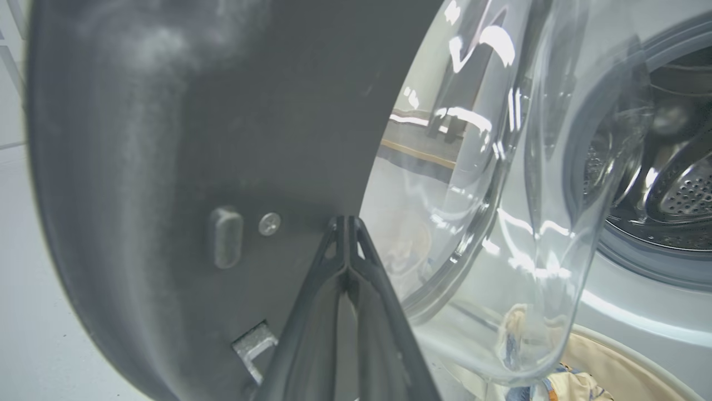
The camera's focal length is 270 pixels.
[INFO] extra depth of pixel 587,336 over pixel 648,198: 5.8 centimeters
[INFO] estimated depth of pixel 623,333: 40.1 centimeters
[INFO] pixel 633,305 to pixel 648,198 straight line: 16.9 centimeters
